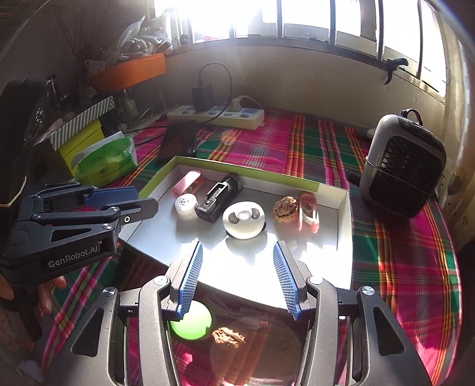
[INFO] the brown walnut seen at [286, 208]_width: 2.8 cm
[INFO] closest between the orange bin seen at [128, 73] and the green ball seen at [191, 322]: the green ball
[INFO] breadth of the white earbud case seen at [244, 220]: 4.5 cm
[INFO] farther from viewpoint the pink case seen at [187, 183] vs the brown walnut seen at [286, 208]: the pink case
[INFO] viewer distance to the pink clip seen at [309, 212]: 19.3 cm
